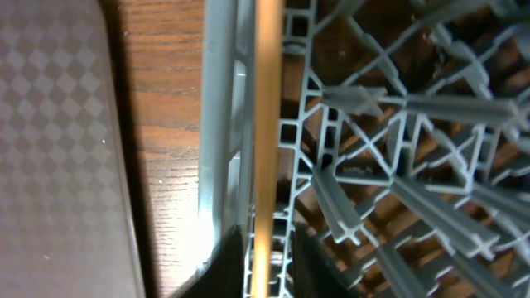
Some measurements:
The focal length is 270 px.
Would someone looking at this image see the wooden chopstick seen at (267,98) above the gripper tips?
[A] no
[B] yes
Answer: [B]
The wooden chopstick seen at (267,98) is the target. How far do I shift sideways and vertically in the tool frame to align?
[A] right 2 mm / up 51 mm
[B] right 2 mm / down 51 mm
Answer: [A]
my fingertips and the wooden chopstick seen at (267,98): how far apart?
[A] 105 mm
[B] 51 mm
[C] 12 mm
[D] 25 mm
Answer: [B]
